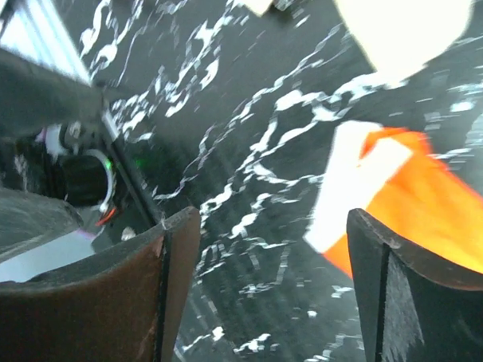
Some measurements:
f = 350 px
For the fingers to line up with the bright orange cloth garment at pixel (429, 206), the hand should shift 3.8 inches to the right.
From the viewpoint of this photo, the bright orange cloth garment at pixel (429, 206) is 8.7 inches away.
